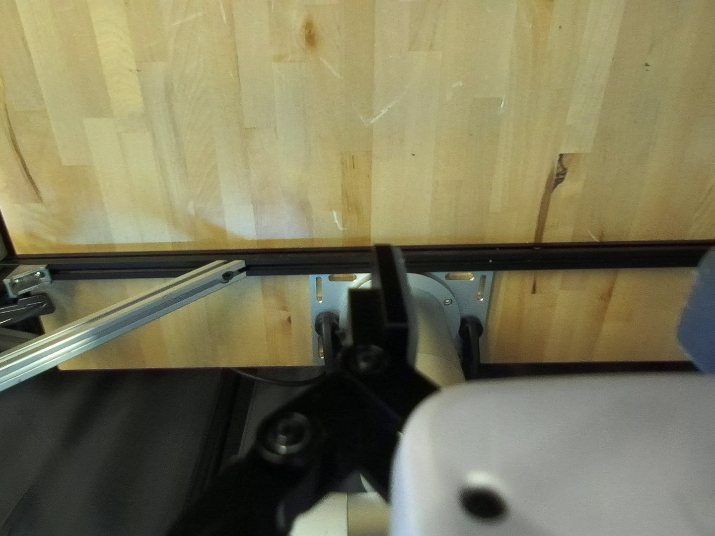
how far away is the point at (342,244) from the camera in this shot 51.5 centimetres
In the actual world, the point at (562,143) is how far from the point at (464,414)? 44.6 centimetres
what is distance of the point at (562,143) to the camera 46.8 centimetres
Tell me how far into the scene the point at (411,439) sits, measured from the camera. 7.5 centimetres
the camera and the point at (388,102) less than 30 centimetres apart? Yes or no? No
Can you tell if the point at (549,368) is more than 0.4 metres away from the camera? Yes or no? Yes
